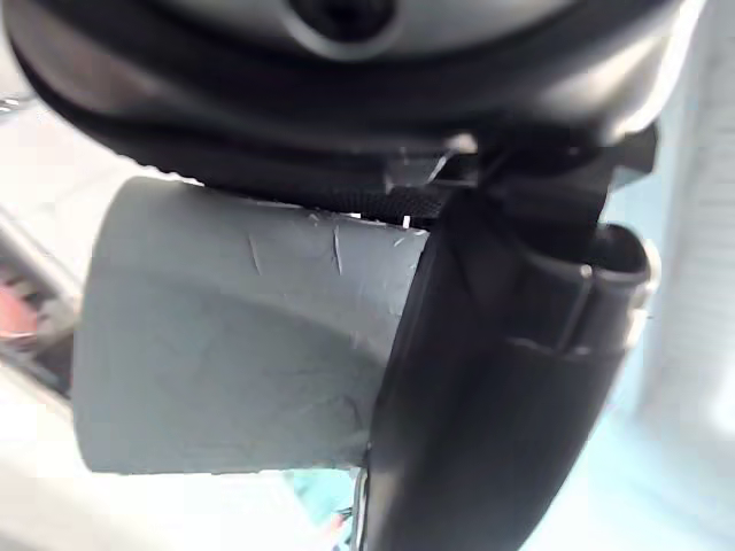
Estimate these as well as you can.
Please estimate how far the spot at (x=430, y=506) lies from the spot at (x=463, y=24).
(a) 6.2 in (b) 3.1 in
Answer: (b)
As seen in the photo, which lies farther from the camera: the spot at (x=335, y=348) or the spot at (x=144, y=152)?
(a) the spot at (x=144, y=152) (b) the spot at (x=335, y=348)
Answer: (b)
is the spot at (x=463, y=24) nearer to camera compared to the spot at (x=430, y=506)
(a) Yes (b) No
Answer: (a)
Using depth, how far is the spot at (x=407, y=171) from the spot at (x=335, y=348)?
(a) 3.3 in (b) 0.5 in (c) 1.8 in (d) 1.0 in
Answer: (c)
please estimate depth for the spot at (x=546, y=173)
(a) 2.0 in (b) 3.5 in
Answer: (a)
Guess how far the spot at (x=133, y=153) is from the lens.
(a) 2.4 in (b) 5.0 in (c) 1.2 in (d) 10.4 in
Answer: (a)
